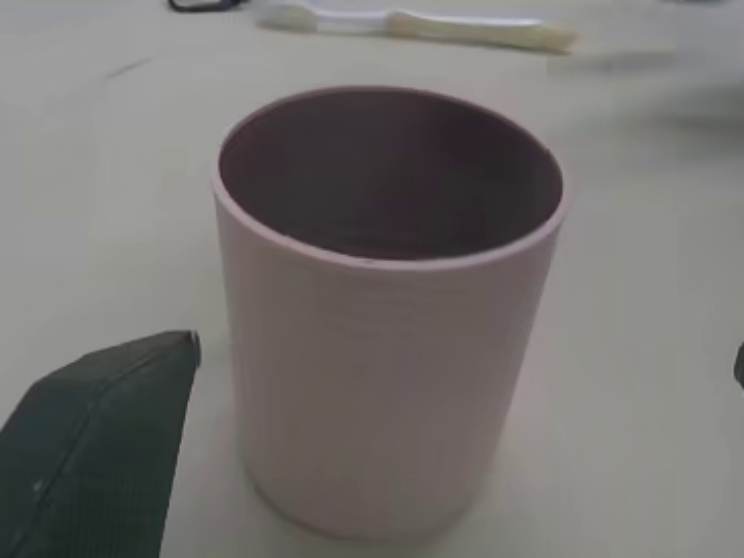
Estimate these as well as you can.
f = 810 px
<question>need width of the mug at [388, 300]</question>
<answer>70 mm</answer>
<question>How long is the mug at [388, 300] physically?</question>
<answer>115 mm</answer>
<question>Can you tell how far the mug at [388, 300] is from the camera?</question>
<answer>157 mm</answer>
